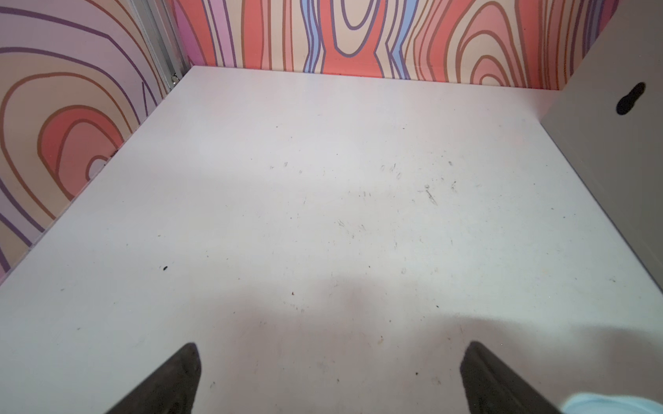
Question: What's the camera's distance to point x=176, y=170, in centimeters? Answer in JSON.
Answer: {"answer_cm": 25.2}

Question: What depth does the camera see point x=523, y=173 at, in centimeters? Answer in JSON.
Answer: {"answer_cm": 26.0}

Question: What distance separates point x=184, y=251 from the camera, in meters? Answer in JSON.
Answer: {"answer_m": 0.198}

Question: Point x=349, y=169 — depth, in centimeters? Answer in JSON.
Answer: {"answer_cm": 25.9}

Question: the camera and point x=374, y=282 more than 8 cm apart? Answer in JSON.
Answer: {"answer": true}

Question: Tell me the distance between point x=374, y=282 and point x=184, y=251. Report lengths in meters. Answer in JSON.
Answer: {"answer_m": 0.143}

